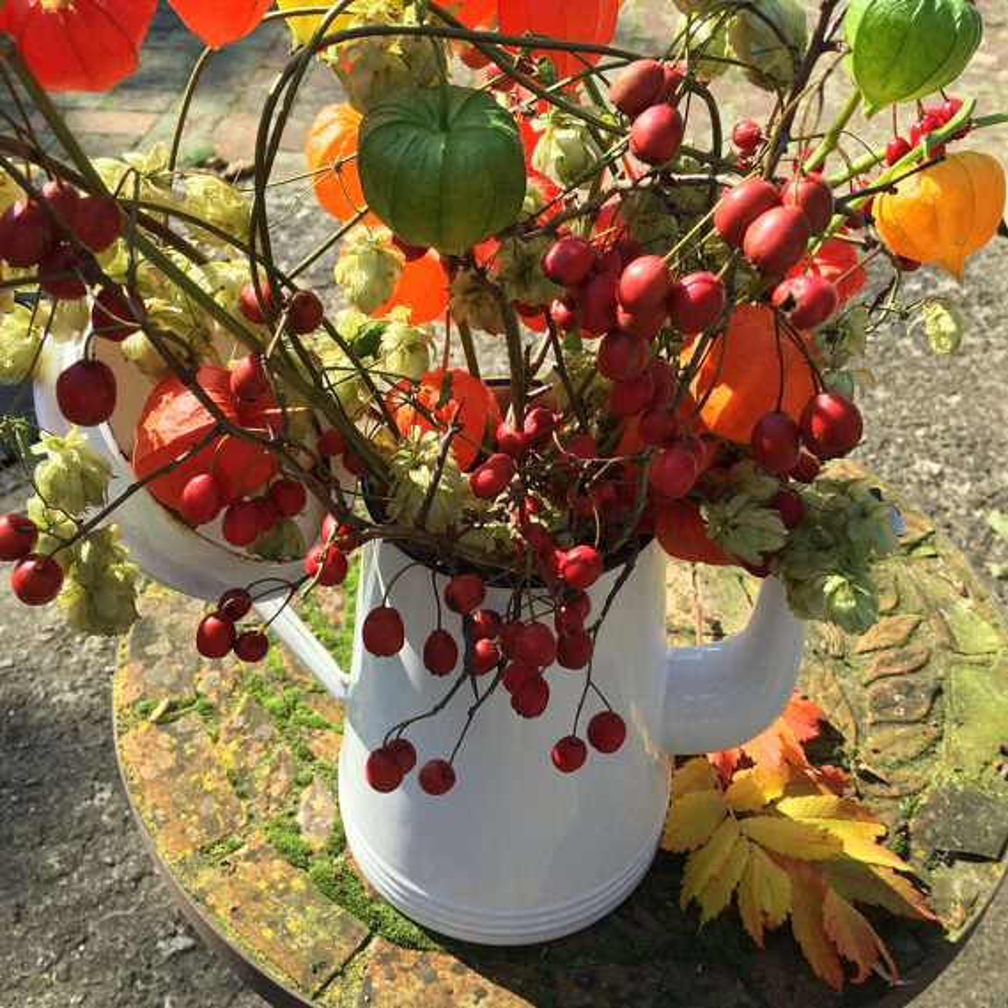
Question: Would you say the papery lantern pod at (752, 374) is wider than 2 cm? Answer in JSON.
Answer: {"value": true}

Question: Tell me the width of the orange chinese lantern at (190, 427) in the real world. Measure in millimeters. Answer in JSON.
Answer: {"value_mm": 47}

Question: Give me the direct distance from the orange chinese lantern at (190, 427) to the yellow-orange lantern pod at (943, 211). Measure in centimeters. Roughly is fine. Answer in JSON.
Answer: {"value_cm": 24}

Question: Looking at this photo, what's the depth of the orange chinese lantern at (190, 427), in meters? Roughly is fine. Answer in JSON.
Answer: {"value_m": 0.56}

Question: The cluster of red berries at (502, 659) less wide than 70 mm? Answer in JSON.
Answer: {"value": false}

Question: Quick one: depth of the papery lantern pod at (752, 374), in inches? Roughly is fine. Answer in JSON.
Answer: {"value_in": 21}

